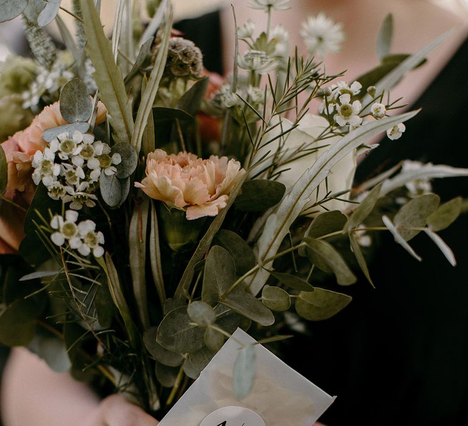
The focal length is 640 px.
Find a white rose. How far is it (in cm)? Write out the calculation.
Pixel: (306, 161)
Opposite edges: (271, 131), (350, 188)
Apparent span = √((350 - 271)² + (188 - 131)²) = 97 px
Real span ≈ 6.5 cm
Depth = focal length · real span / apparent span = 640 · 6.5 / 97 = 42.9 cm
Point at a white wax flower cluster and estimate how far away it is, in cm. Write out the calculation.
Pixel: (74, 168)
Opposite edges: (33, 181), (119, 154)
Apparent span = √((119 - 33)² + (181 - 154)²) = 90 px
Real span ≈ 5.2 cm
Depth = focal length · real span / apparent span = 640 · 5.2 / 90 = 37.0 cm
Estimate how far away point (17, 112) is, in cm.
47.8
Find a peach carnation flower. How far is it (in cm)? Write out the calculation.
Pixel: (191, 182)
Opposite edges: (136, 182), (234, 185)
Apparent span = √((234 - 136)² + (185 - 182)²) = 98 px
Real span ≈ 5.8 cm
Depth = focal length · real span / apparent span = 640 · 5.8 / 98 = 37.9 cm
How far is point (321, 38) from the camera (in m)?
0.521
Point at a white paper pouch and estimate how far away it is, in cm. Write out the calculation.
Pixel: (262, 398)
Opposite edges: (183, 395), (334, 397)
Apparent span = √((334 - 183)² + (397 - 395)²) = 151 px
Real span ≈ 9.4 cm
Depth = focal length · real span / apparent span = 640 · 9.4 / 151 = 39.8 cm
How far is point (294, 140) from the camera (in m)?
0.427
